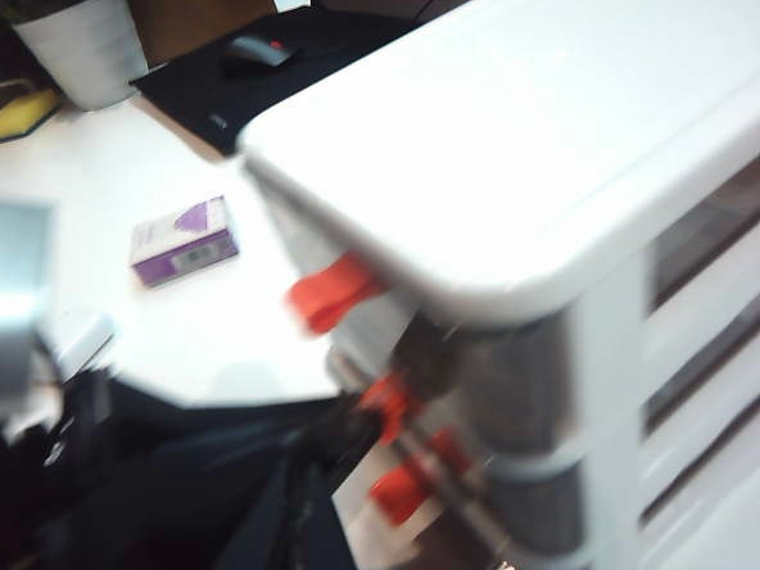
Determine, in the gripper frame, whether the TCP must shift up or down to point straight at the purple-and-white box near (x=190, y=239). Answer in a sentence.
In gripper coordinates, pointing straight at the purple-and-white box near (x=190, y=239) requires the gripper to move down.
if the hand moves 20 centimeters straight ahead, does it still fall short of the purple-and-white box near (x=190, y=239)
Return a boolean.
True
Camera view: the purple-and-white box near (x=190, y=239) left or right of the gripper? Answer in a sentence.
To bring the tool in line with the purple-and-white box near (x=190, y=239), nudge it left.
